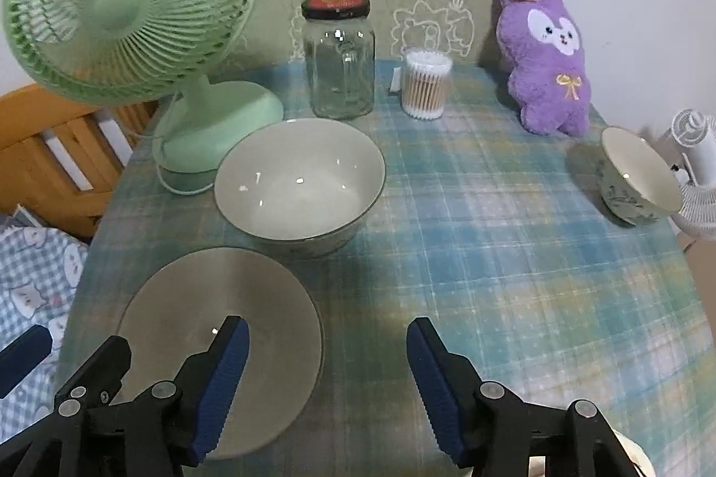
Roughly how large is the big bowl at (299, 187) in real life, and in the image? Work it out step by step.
Actual span ≈ 11.9 cm
Opposite edges: (256, 238), (346, 123)
Apparent span = √((346 - 256)² + (238 - 123)²) = 146 px
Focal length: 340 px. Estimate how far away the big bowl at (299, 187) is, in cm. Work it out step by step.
Distance = focal length · actual span / apparent span = 340 · 11.9 / 146 = 27.7 cm
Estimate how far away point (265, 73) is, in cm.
44.7
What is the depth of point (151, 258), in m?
0.290
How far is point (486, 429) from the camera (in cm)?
6.4
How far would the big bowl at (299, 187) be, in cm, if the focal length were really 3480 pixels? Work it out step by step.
Distance = focal length · actual span / apparent span = 3480 · 11.9 / 146 = 283.6 cm
